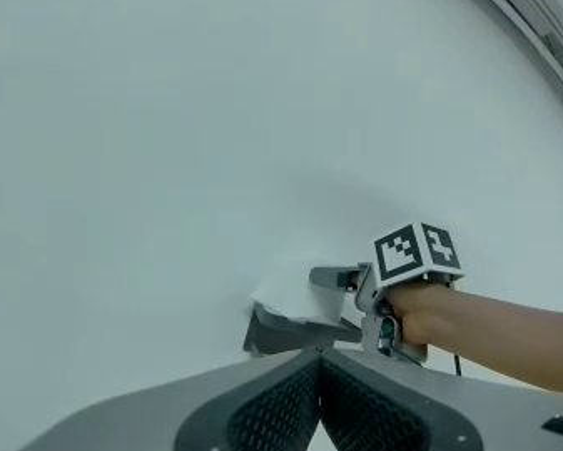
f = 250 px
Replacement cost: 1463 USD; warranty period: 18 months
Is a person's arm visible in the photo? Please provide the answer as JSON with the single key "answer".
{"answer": "yes"}
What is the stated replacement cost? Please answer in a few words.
1463 USD
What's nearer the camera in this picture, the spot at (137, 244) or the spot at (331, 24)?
spot at (137, 244)
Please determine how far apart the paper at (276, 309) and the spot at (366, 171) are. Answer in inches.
12.9
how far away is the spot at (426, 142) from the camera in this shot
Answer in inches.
21.6
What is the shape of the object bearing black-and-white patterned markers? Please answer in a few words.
A cube
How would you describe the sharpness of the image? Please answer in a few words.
Somewhat soft and slightly blurry
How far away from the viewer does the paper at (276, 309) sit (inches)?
14.3
